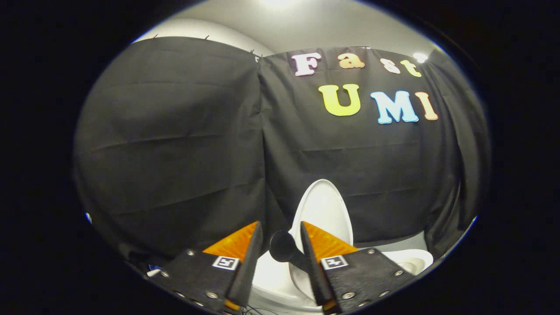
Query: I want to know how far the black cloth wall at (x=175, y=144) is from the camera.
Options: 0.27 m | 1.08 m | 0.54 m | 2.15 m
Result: 0.54 m
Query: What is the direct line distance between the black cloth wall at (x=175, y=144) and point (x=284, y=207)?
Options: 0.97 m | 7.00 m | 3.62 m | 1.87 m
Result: 0.97 m
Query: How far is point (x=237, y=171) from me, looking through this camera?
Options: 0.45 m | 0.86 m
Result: 0.86 m
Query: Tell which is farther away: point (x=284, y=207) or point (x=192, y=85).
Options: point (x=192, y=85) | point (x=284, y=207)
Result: point (x=284, y=207)
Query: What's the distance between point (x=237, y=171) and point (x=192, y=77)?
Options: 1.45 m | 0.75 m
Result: 0.75 m
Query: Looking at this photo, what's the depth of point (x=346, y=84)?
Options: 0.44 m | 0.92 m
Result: 0.92 m
